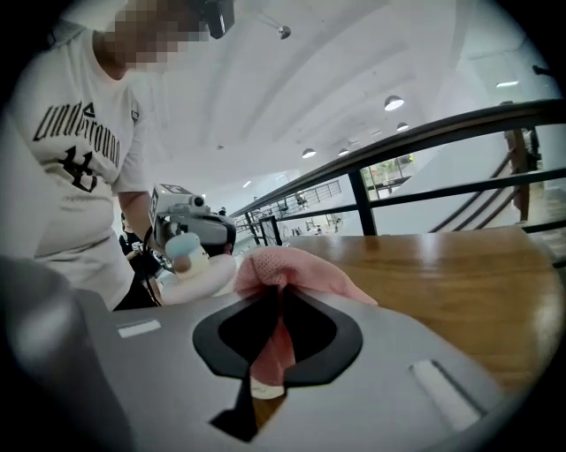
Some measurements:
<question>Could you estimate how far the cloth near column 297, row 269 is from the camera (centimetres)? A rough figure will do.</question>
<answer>10 centimetres.</answer>
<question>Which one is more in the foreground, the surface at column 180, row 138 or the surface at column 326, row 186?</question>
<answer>The surface at column 180, row 138.</answer>
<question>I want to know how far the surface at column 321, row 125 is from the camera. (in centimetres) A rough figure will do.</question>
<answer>446 centimetres.</answer>
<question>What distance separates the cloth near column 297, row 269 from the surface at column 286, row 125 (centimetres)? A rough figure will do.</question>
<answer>533 centimetres.</answer>
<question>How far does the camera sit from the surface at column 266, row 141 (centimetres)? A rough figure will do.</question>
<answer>473 centimetres.</answer>
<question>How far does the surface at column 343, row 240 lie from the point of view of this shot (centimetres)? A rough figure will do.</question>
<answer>44 centimetres.</answer>
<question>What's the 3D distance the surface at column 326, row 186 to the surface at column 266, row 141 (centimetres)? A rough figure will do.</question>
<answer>400 centimetres.</answer>
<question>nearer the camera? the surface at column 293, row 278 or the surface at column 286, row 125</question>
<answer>The surface at column 293, row 278.</answer>
